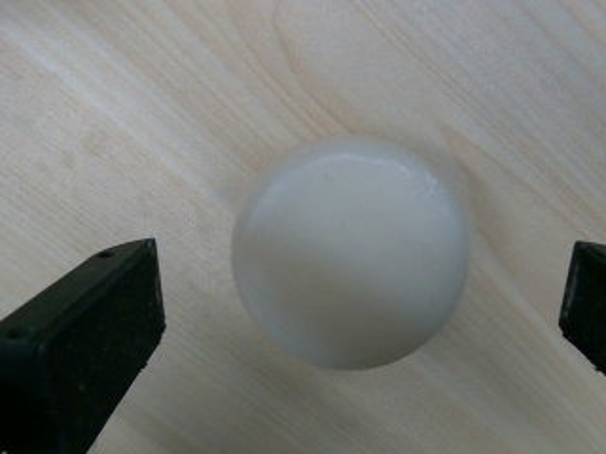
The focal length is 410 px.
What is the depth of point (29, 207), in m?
0.141
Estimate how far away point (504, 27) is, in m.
0.128
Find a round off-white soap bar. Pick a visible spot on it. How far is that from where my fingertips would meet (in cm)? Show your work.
Where the fingertips would meet: at (357, 258), depth ≈ 11.2 cm
Round off-white soap bar: at (349, 243), depth ≈ 10.6 cm
Ahead = object depth - fingertip depth = 10.6 - 11.2 = -0.6 cm
Right of the fingertips ≈ -0.2 cm
Down from the fingertips ≈ -0.4 cm
Total distance = √(ahead² + right² + down²) = √((-0.6)² + (-0.2)² + (-0.4)²) = 0.7 cm
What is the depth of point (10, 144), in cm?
13.6
